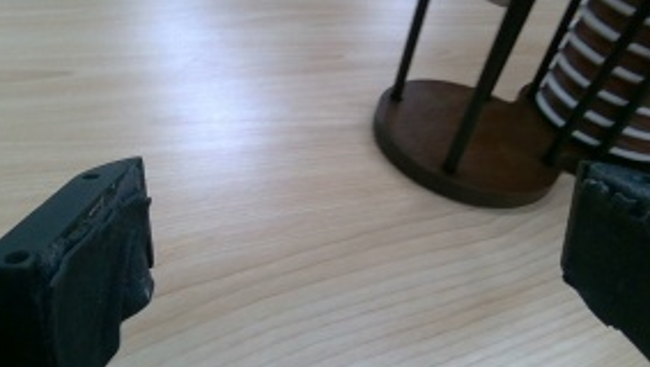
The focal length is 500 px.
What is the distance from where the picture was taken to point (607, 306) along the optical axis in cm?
9.1

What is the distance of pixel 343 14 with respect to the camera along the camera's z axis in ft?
1.351

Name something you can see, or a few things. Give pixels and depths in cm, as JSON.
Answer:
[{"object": "holder", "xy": [465, 143], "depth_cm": 24.2}]

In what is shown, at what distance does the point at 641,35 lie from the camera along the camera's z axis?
0.253m

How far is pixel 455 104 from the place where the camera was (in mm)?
305

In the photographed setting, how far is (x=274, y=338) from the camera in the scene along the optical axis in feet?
0.576

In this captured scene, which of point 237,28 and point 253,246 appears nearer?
point 253,246

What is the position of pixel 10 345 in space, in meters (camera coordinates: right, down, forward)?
(-0.042, 0.021, 0.064)

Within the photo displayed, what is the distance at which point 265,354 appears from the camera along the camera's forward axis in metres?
0.171

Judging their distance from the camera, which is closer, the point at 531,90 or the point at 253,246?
the point at 253,246

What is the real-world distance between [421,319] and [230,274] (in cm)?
7.6

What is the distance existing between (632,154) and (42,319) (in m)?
0.308

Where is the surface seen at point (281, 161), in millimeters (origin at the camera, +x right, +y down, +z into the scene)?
(-22, -11, 250)

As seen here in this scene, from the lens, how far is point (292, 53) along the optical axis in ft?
1.117

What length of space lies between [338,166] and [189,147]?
76 mm

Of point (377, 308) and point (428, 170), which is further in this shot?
point (428, 170)

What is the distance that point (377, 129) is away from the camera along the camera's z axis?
278mm

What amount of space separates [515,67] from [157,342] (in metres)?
0.342
